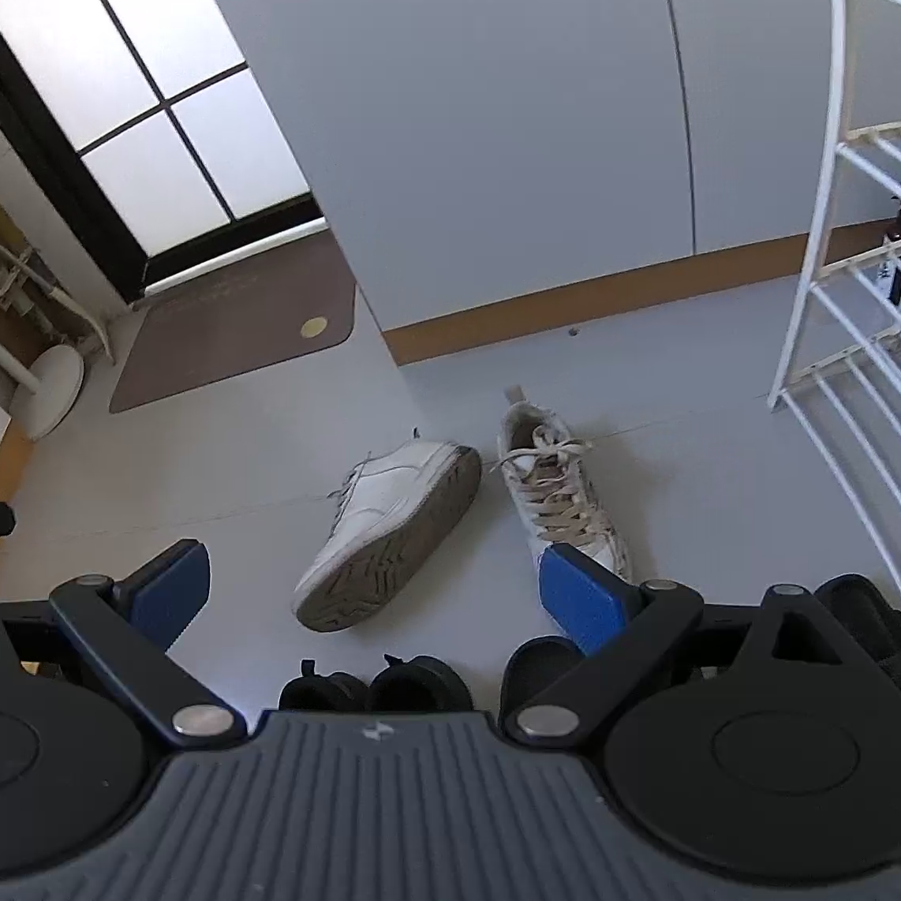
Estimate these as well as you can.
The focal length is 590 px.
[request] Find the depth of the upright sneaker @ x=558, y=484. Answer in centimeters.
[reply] 60.9 cm
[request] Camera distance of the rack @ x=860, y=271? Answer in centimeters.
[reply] 47.6 cm
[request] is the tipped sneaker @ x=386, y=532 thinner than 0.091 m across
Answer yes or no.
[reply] No
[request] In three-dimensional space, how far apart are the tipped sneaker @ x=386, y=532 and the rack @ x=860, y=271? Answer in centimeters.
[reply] 62.6 cm
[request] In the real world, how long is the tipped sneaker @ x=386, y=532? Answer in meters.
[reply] 0.279 m
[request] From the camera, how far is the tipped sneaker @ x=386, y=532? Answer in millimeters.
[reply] 649 mm
